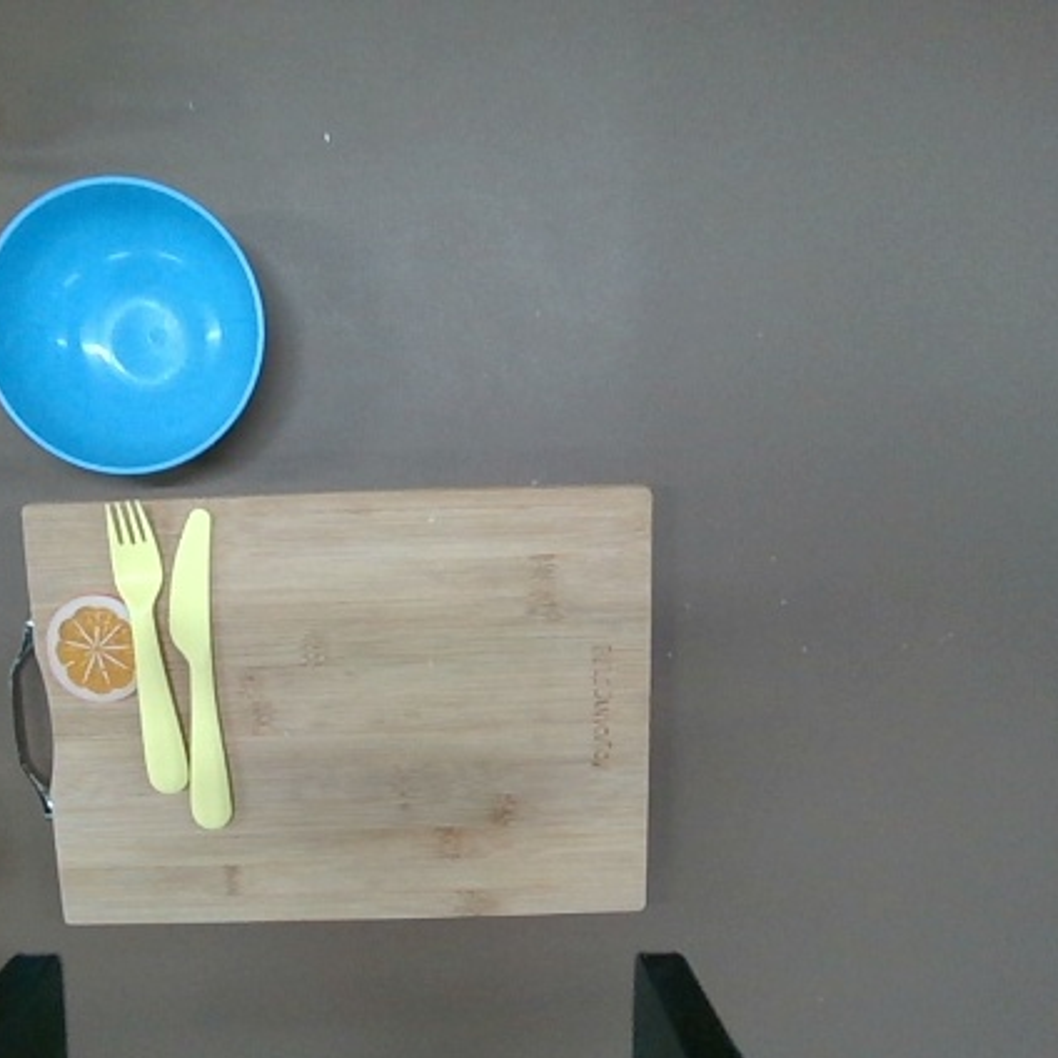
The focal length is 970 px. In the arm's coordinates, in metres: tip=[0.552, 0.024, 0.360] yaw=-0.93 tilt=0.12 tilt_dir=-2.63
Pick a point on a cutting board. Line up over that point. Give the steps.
Cutting board: at (435, 650)
Spot straight below the gripper: (402, 590)
Gap right in the image ~ 0.017 m
Gap up in the image ~ -0.033 m
Image right, in the arm's axes = (cos(yaw), sin(yaw)) = (cos(-0.93), sin(-0.93)) = (0.598, -0.802)
Image up, in the arm's axes = (-sin(yaw), cos(yaw)) = (0.802, 0.598)
Move = gap right * image right + gap up * image up = 0.017 * (0.598, -0.802) + (-0.033) * (0.802, 0.598) = (-0.016, -0.033) m
Target = tip + move = (0.552, 0.024) + (-0.016, -0.033) = (0.536, -0.009) m
Distance to move = sqrt((-0.016)**2 + (-0.033)**2) = 0.037 m
Lined up already (within 0.02 m)? 0.037 >= 0.02, so no
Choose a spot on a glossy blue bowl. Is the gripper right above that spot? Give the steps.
Glossy blue bowl: at (118, 298)
Spot straight below the gripper: (402, 590)
Gap right in the image ~ -0.139 m
Gap up in the image ~ 0.152 m
Image right, in the arm's axes = (cos(yaw), sin(yaw)) = (cos(-0.93), sin(-0.93)) = (0.598, -0.802)
Image up, in the arm's axes = (-sin(yaw), cos(yaw)) = (0.802, 0.598)
Move = gap right * image right + gap up * image up = -0.139 * (0.598, -0.802) + 0.152 * (0.802, 0.598) = (0.039, 0.202) m
Target = tip + move = (0.552, 0.024) + (0.039, 0.202) = (0.591, 0.226) m
Distance to move = sqrt(0.039**2 + 0.202**2) = 0.206 m
Lined up (within 0.02 m)? 0.206 >= 0.02, so no
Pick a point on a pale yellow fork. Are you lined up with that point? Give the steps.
Pale yellow fork: at (135, 550)
Spot straight below the gripper: (402, 590)
Gap right in the image ~ -0.139 m
Gap up in the image ~ 0.025 m
Image right, in the arm's axes = (cos(yaw), sin(yaw)) = (cos(-0.93), sin(-0.93)) = (0.598, -0.802)
Image up, in the arm's axes = (-sin(yaw), cos(yaw)) = (0.802, 0.598)
Move = gap right * image right + gap up * image up = -0.139 * (0.598, -0.802) + 0.025 * (0.802, 0.598) = (-0.063, 0.126) m
Target = tip + move = (0.552, 0.024) + (-0.063, 0.126) = (0.489, 0.150) m
Distance to move = sqrt((-0.063)**2 + 0.126**2) = 0.141 m
Lined up (within 0.02 m)? 0.141 >= 0.02, so no
